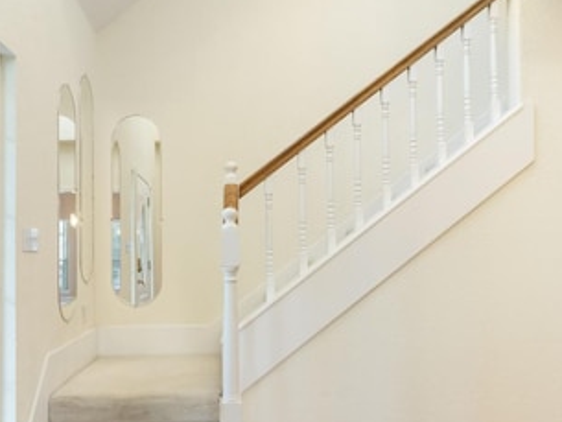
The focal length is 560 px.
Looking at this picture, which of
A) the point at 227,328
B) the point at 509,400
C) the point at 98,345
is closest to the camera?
the point at 227,328

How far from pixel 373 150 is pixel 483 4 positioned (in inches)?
48.8

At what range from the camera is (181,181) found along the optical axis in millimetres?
4036

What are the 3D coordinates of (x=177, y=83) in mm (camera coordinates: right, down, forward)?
(-746, -899, 4092)

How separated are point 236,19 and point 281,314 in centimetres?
231

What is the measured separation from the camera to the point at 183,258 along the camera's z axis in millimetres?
4013

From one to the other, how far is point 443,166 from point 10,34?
7.14 ft

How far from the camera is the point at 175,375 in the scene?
3.22 m

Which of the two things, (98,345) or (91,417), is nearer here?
(91,417)

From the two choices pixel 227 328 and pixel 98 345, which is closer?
pixel 227 328

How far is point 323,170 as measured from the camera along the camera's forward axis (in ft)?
13.4

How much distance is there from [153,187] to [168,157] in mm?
236

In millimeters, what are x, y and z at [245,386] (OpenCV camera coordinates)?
(-188, 924, 2903)

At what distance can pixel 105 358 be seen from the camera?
378 cm

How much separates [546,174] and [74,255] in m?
2.71

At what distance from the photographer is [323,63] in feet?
13.8

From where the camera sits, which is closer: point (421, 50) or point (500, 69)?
point (421, 50)

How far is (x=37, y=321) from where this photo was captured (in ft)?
8.78

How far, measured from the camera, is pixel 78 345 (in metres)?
3.33

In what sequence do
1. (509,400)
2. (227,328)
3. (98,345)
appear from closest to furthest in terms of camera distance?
(227,328)
(509,400)
(98,345)

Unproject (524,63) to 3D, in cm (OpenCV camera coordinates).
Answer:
(131, -79, 319)

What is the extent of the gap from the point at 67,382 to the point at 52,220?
922mm

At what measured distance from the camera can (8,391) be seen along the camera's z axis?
2.35 meters
